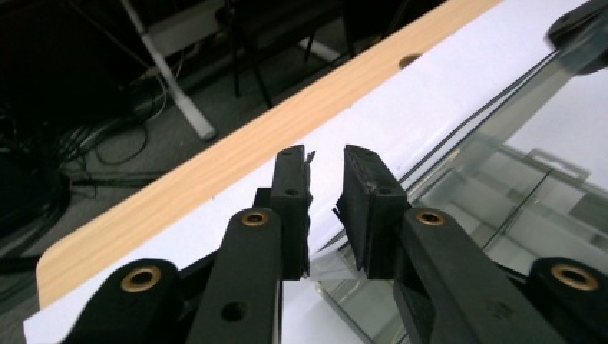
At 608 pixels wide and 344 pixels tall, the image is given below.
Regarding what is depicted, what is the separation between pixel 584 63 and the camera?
0.179 metres

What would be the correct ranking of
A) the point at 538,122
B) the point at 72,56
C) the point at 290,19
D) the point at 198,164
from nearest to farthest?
the point at 538,122
the point at 198,164
the point at 290,19
the point at 72,56

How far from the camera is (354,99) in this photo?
1.418 feet

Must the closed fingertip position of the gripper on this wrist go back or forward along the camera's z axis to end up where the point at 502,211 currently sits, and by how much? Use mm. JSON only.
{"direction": "forward", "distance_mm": 130}

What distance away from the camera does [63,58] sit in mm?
1248

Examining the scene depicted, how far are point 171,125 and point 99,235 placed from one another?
1250mm

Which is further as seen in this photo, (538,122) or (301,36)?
(301,36)

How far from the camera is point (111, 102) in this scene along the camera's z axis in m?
1.429

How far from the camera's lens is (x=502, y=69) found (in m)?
0.387

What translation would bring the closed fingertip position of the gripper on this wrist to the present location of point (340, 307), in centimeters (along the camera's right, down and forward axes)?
(1.5, 8.7, 10.0)

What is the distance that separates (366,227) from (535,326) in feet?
0.138

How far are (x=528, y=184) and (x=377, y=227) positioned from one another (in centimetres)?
24.9

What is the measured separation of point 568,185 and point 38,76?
5.697ft

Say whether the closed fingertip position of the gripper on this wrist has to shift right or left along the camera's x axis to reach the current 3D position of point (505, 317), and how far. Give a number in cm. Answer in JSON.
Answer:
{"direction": "right", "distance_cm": 2.0}

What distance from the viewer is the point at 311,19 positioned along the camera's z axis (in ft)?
3.528

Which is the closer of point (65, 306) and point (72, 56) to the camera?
point (65, 306)

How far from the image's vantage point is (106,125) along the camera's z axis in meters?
1.586

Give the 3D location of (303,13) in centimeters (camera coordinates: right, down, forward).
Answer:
(0.3, -55.5, 108.7)

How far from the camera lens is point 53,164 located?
136.8 cm

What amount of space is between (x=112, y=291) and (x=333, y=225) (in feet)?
0.804

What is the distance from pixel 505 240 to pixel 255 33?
1.011 m

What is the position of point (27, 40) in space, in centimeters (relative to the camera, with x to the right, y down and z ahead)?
(-105.7, -50.3, 118.8)

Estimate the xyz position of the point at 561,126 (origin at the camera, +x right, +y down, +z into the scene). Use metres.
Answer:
(0.265, -0.046, 0.315)

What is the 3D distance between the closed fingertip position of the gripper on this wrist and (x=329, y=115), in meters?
0.319

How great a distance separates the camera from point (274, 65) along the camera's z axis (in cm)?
168.1

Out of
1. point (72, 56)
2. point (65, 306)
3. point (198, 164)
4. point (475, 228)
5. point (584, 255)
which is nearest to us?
point (584, 255)

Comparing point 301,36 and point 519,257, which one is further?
point 301,36
